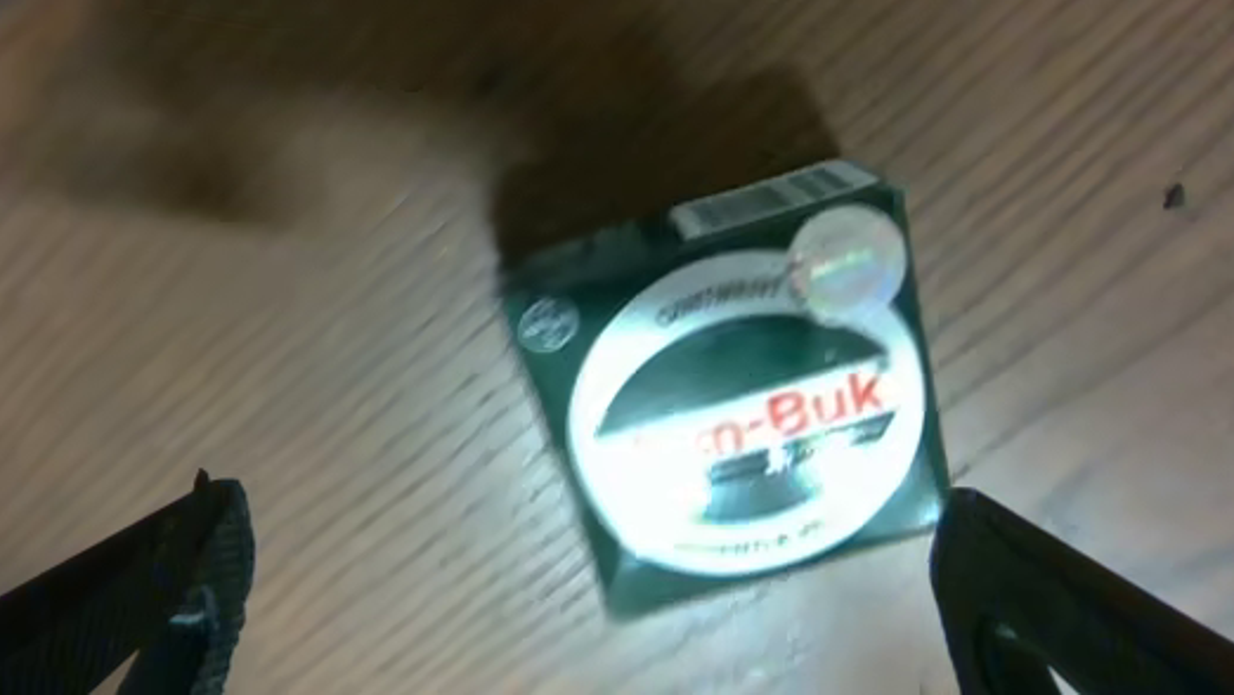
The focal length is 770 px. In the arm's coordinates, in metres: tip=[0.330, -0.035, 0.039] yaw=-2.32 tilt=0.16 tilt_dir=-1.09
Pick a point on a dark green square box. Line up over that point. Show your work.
Dark green square box: pixel (729, 393)
Spot straight below the gripper: (582, 449)
Offset right in the image ≈ 0.022 m
Offset up in the image ≈ 0.010 m
Image right, in the arm's axes = (cos(yaw), sin(yaw)) = (cos(-2.32), sin(-2.32)) = (-0.681, -0.732)
Image up, in the arm's axes = (-sin(yaw), cos(yaw)) = (0.732, -0.681)
Move = offset right * image right + offset up * image up = 0.022 * (-0.681, -0.732) + 0.010 * (0.732, -0.681) = (-0.008, -0.023) m
New position = tip + move = (0.330, -0.035) + (-0.008, -0.023) = (0.322, -0.058) m
Distance to move = sqrt((-0.008)^2 + (-0.023)^2) = 0.024 m
Lined up already (within 0.02 m)? 0.024 >= 0.02, so no
